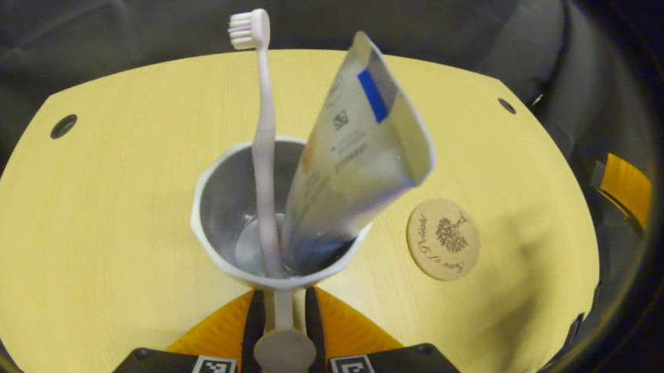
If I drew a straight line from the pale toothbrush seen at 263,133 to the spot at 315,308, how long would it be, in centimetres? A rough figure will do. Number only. 11
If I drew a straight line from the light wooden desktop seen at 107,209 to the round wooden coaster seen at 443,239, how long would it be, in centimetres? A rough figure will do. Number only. 32
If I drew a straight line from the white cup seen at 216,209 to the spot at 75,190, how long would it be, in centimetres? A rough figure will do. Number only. 21
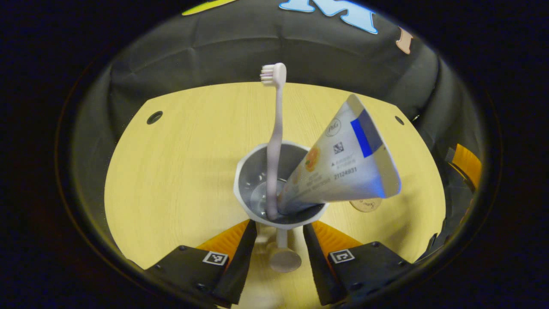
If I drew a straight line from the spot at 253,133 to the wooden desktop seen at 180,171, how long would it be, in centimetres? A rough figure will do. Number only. 15
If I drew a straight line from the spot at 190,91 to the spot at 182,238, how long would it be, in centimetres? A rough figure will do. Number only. 44
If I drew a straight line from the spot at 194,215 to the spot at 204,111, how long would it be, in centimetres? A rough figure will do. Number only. 25
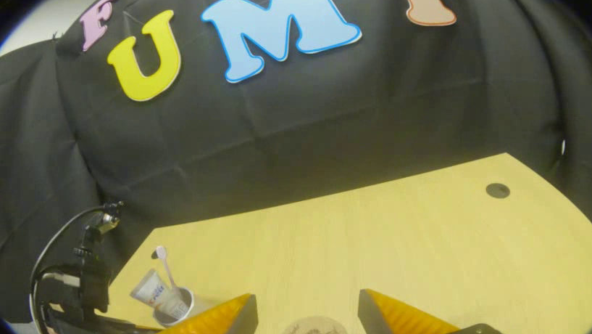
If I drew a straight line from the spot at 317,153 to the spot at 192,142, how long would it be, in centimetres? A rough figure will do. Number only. 38
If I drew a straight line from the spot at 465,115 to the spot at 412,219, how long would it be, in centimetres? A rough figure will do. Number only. 34
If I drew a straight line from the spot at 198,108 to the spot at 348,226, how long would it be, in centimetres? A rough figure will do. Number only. 53
